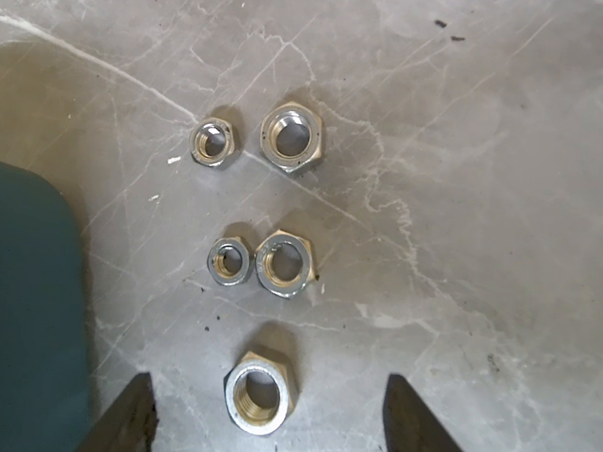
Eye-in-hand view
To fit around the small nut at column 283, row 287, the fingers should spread 23 mm.
